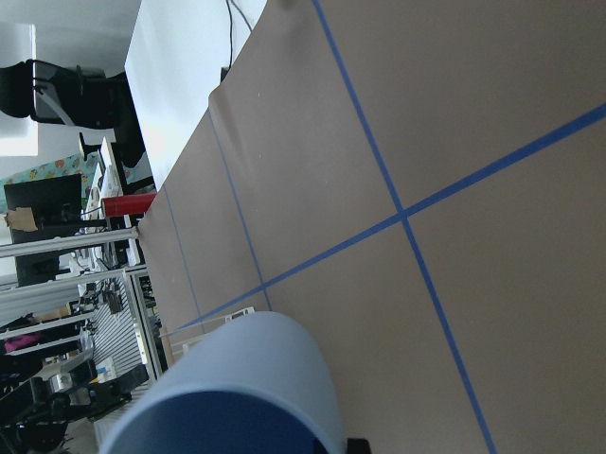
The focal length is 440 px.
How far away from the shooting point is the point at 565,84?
14.07 inches

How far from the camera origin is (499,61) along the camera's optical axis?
1.308 ft

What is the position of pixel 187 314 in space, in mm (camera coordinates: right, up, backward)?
(-329, -254, -1247)

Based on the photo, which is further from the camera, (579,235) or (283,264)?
(283,264)

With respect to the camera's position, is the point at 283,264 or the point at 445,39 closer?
the point at 445,39

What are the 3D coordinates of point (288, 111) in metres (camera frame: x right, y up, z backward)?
(-0.023, 0.179, -0.682)

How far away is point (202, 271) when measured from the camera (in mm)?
1101

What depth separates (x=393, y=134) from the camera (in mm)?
516

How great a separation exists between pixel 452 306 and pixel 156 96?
51.60 inches

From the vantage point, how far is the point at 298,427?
18.2 centimetres

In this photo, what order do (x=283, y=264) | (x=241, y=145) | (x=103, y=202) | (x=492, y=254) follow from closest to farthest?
(x=492, y=254) → (x=283, y=264) → (x=241, y=145) → (x=103, y=202)

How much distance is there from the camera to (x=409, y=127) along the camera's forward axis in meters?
0.496

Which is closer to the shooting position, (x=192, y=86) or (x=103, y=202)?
(x=192, y=86)

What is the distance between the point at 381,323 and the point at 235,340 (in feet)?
1.484

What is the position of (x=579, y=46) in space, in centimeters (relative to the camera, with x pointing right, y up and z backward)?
(21.9, 14.2, -34.4)

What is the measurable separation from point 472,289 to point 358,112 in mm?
258

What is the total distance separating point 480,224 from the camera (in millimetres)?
441

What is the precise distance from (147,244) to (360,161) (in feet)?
3.593

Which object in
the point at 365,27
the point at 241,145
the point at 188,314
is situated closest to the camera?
the point at 365,27

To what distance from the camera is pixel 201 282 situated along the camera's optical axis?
1113 mm

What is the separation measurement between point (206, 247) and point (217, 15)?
0.555 meters

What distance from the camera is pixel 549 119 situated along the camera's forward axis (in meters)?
0.372

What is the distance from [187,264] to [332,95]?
2.423 feet
